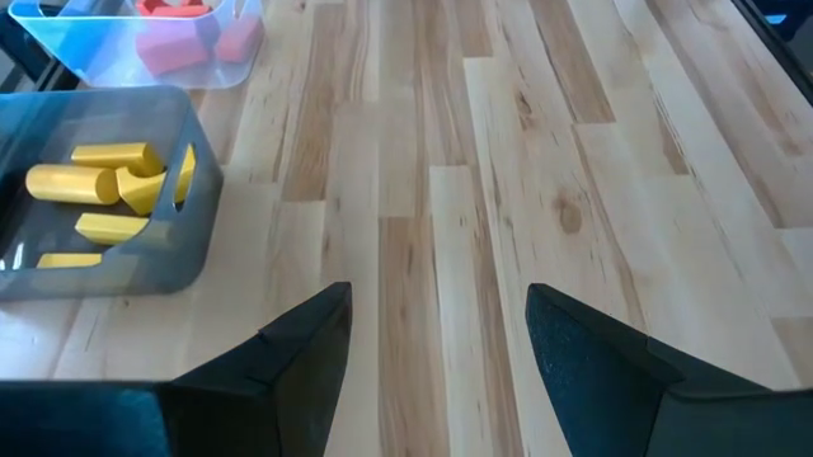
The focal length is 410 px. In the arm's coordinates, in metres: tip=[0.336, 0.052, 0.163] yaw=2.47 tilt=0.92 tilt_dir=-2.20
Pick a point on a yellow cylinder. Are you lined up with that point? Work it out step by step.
Yellow cylinder: at (57, 183)
Spot straight below the gripper: (442, 413)
Error right in the image ≈ -0.302 m
Error up in the image ≈ 0.166 m
Image right, in the arm's axes = (cos(yaw), sin(yaw)) = (cos(2.47), sin(2.47)) = (-0.783, 0.622)
Image up, in the arm's axes = (-sin(yaw), cos(yaw)) = (-0.622, -0.783)
Move = error right * image right + error up * image up = -0.302 * (-0.783, 0.622) + 0.166 * (-0.622, -0.783) = (0.133, -0.318) m
New position = tip + move = (0.336, 0.052) + (0.133, -0.318) = (0.469, -0.266) m
Distance to move = sqrt(0.133^2 + (-0.318)^2) = 0.345 m
Lined up (within 0.02 m)? 0.345 >= 0.02, so no
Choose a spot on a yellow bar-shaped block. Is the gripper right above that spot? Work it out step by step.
Yellow bar-shaped block: at (134, 156)
Spot straight below the gripper: (442, 413)
Error right in the image ≈ -0.246 m
Error up in the image ≈ 0.190 m
Image right, in the arm's axes = (cos(yaw), sin(yaw)) = (cos(2.47), sin(2.47)) = (-0.783, 0.622)
Image up, in the arm's axes = (-sin(yaw), cos(yaw)) = (-0.622, -0.783)
Move = error right * image right + error up * image up = -0.246 * (-0.783, 0.622) + 0.190 * (-0.622, -0.783) = (0.074, -0.302) m
New position = tip + move = (0.336, 0.052) + (0.074, -0.302) = (0.410, -0.250) m
Distance to move = sqrt(0.074^2 + (-0.302)^2) = 0.311 m
Lined up (within 0.02 m)? 0.311 >= 0.02, so no
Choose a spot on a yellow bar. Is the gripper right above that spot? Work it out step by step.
Yellow bar: at (108, 229)
Spot straight below the gripper: (442, 413)
Error right in the image ≈ -0.244 m
Error up in the image ≈ 0.123 m
Image right, in the arm's axes = (cos(yaw), sin(yaw)) = (cos(2.47), sin(2.47)) = (-0.783, 0.622)
Image up, in the arm's axes = (-sin(yaw), cos(yaw)) = (-0.622, -0.783)
Move = error right * image right + error up * image up = -0.244 * (-0.783, 0.622) + 0.123 * (-0.622, -0.783) = (0.115, -0.248) m
New position = tip + move = (0.336, 0.052) + (0.115, -0.248) = (0.451, -0.196) m
Distance to move = sqrt(0.115^2 + (-0.248)^2) = 0.273 m
Lined up (within 0.02 m)? 0.273 >= 0.02, so no
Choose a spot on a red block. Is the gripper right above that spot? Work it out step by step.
Red block: at (170, 48)
Spot straight below the gripper: (442, 413)
Error right in the image ≈ -0.240 m
Error up in the image ≈ 0.307 m
Image right, in the arm's axes = (cos(yaw), sin(yaw)) = (cos(2.47), sin(2.47)) = (-0.783, 0.622)
Image up, in the arm's axes = (-sin(yaw), cos(yaw)) = (-0.622, -0.783)
Move = error right * image right + error up * image up = -0.240 * (-0.783, 0.622) + 0.307 * (-0.622, -0.783) = (-0.003, -0.390) m
New position = tip + move = (0.336, 0.052) + (-0.003, -0.390) = (0.333, -0.338) m
Distance to move = sqrt((-0.003)^2 + (-0.390)^2) = 0.390 m
Lined up (within 0.02 m)? 0.390 >= 0.02, so no
